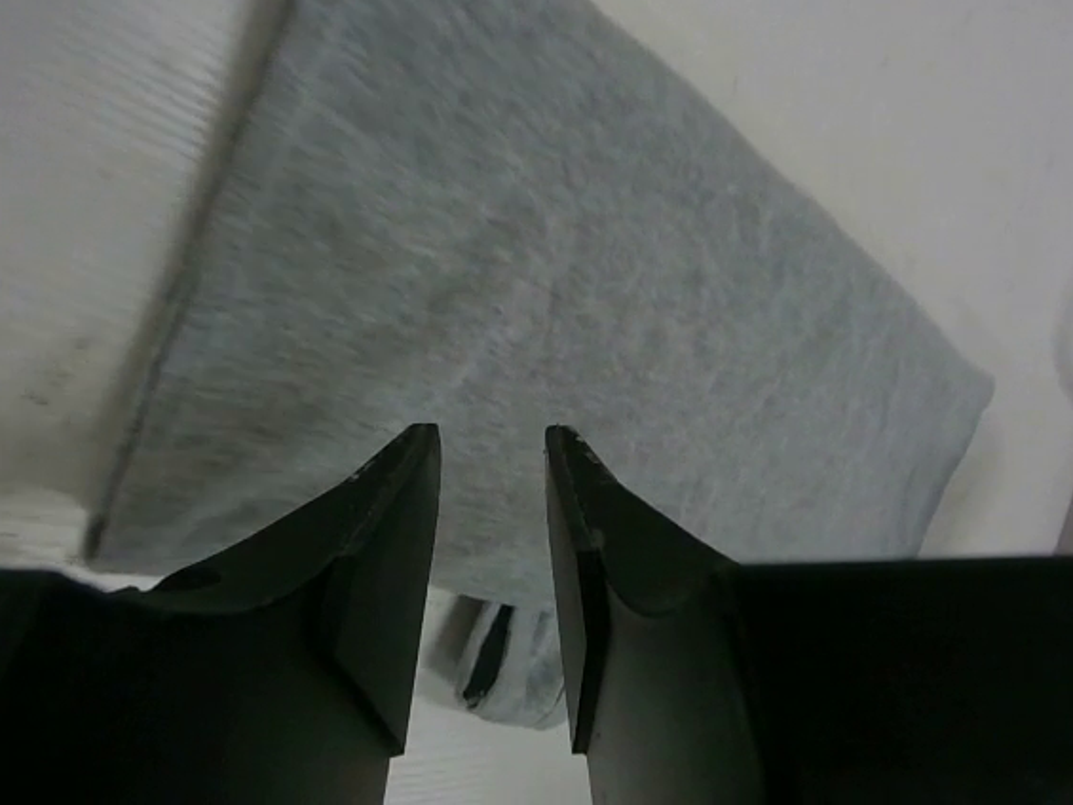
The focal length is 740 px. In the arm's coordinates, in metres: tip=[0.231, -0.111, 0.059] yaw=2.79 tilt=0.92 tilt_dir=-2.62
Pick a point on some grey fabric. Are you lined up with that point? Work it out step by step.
Grey fabric: pixel (545, 255)
Where the gripper would land if it went straight down: (365, 393)
Gap right in the image ≈ 0.059 m
Gap up in the image ≈ 0.031 m
Image right, in the arm's axes = (cos(yaw), sin(yaw)) = (cos(2.79), sin(2.79)) = (-0.939, 0.344)
Image up, in the arm's axes = (-sin(yaw), cos(yaw)) = (-0.344, -0.939)
Move = gap right · image right + gap up · image up = 0.059 · (-0.939, 0.344) + 0.031 · (-0.344, -0.939) = (-0.066, -0.009) m
New position = tip + move = (0.231, -0.111) + (-0.066, -0.009) = (0.165, -0.120) m
Distance to move = √((-0.066)² + (-0.009)²) = 0.067 m
Lined up (within 0.02 m)? 0.067 ≥ 0.02, so no
